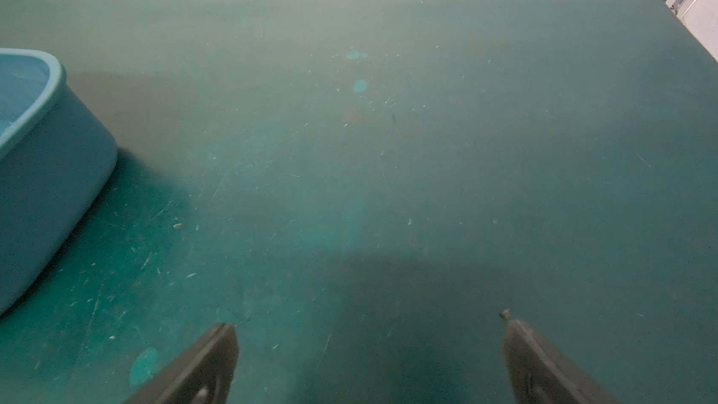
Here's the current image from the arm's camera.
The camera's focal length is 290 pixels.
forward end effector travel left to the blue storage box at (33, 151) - 8.5 cm
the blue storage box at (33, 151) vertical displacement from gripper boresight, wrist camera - 3.1 cm up
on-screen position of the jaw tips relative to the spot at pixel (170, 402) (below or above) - above
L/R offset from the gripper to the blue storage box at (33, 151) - 18.4 cm left
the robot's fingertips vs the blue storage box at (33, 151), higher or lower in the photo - lower
